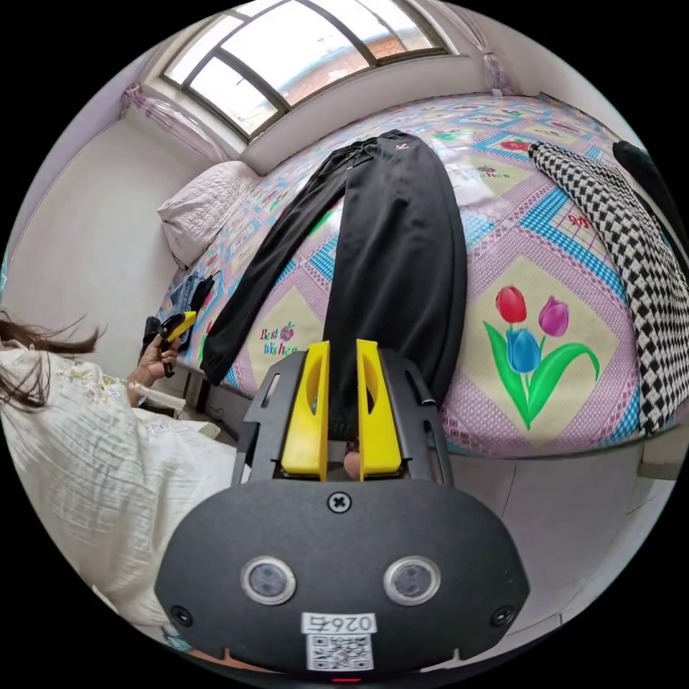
Does the spot at [469, 227] fall at a range of less than 60 centimetres from the camera? Return a boolean.
Answer:
true
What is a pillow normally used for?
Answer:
Resting your head on
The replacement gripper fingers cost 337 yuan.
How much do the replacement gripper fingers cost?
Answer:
337 yuan
Give me the range from the camera to the point located at [394, 244].
Answer:
Seen from the camera, the point located at [394, 244] lies at a depth of 30.0 centimetres.
How long would a straight line from the point located at [394, 244] to the spot at [408, 333] be?
Answer:
The point located at [394, 244] and the spot at [408, 333] sit about 16.0 centimetres from each other.
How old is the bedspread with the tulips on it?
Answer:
Can't tell from the photo
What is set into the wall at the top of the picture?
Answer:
A window
How much further from the camera does the spot at [385, 241] appear to be than the spot at [481, 251]?
Answer:
Along the depth axis, the spot at [385, 241] lies beyond the spot at [481, 251] by 8.4 centimetres.
